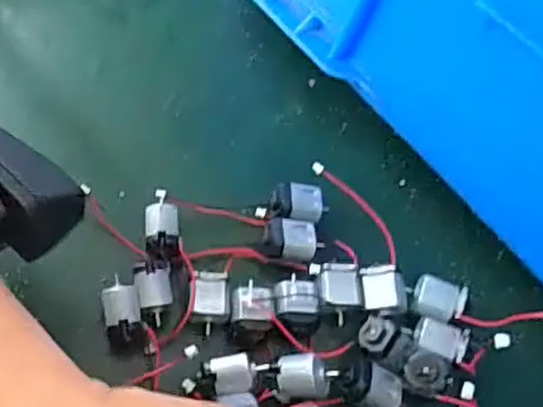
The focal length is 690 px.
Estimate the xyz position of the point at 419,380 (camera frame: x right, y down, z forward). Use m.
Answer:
(0.059, 0.073, 0.295)

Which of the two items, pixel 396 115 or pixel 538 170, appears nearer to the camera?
pixel 538 170

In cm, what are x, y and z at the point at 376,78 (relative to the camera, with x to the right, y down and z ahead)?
(5.0, -6.2, 36.0)

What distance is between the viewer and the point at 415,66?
0.338 meters

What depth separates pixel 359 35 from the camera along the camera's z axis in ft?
1.164

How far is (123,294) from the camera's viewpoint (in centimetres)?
29.0

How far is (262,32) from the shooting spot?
15.91 inches

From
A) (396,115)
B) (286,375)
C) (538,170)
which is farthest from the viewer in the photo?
(396,115)

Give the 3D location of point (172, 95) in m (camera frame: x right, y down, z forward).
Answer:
(-0.055, -0.059, 0.379)

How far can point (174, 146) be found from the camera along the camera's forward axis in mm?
364

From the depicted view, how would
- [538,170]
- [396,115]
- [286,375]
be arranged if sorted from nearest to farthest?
[286,375] → [538,170] → [396,115]

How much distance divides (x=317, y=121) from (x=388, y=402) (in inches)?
6.17

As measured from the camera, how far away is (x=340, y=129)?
382 mm

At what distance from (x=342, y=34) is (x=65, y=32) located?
153mm

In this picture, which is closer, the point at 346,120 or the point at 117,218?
the point at 117,218

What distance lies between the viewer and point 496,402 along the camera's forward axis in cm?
31.9

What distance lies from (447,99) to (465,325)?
10.3 cm

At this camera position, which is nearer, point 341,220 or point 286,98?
point 341,220

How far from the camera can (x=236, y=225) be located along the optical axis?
1.114 ft

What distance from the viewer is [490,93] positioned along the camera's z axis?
0.320 meters

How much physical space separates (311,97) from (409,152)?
60 mm

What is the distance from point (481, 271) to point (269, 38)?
17.1 cm

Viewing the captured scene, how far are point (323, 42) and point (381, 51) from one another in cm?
3.6
